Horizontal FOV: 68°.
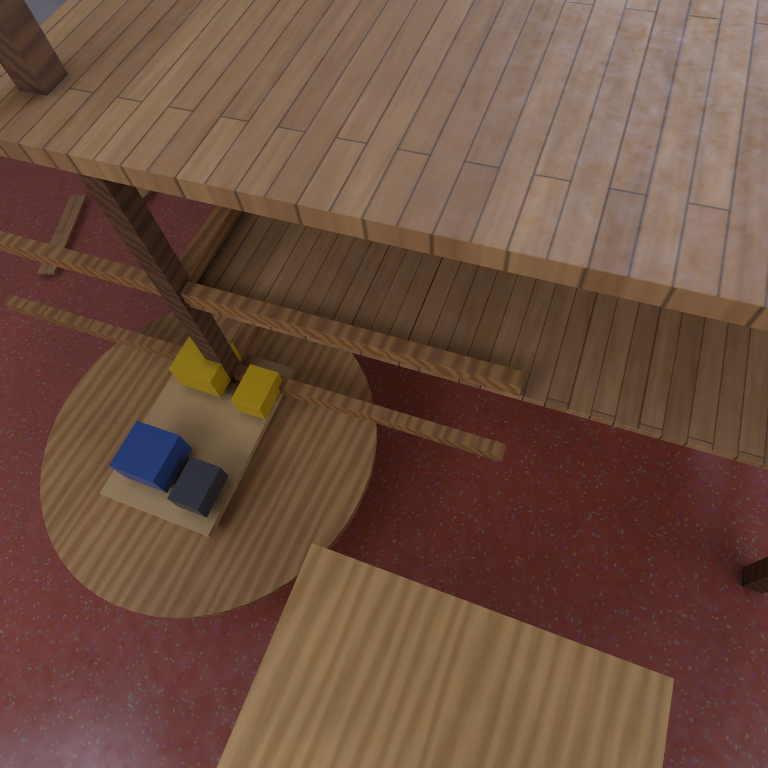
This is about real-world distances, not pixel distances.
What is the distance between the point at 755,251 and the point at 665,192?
0.162 m

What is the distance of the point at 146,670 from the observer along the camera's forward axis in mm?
2179

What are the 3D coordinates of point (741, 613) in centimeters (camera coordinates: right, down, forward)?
(131.5, 84.4, 210.1)

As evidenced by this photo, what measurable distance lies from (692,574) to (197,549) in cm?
184.9

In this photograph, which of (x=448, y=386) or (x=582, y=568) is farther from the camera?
(x=448, y=386)

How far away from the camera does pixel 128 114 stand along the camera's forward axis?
43.88 inches

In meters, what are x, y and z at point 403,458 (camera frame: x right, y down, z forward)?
(0.085, 0.326, 2.502)

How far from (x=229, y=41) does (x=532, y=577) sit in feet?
6.585

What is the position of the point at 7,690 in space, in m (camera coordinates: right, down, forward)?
(-1.442, 1.174, 2.187)

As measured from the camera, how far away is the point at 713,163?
92.2 centimetres

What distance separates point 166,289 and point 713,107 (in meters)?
1.457

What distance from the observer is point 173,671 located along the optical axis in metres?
2.169

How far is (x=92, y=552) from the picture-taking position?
6.719 feet

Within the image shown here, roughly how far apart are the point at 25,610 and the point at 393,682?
5.778ft

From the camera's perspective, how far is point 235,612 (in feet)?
7.391

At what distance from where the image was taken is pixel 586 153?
0.958 metres

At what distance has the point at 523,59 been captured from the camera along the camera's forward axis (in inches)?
43.02

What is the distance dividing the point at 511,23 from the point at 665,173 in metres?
0.492

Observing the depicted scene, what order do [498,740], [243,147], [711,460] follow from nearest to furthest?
1. [243,147]
2. [498,740]
3. [711,460]

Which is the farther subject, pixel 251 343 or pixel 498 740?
pixel 251 343

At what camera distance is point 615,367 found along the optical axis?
1572mm

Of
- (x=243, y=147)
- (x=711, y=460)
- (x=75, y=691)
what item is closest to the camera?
(x=243, y=147)

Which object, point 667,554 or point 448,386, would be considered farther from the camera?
point 448,386
